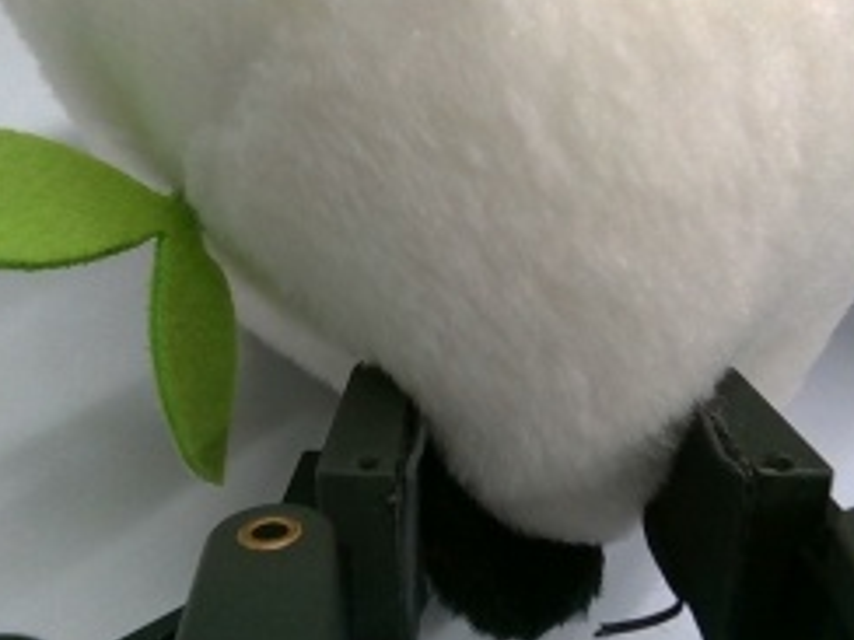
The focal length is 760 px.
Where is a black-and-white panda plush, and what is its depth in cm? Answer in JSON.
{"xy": [558, 169], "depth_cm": 7.7}
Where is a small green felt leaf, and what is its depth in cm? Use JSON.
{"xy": [190, 326], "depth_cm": 9.7}
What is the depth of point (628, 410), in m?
0.089
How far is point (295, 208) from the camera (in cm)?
8.7
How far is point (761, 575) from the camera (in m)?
0.074
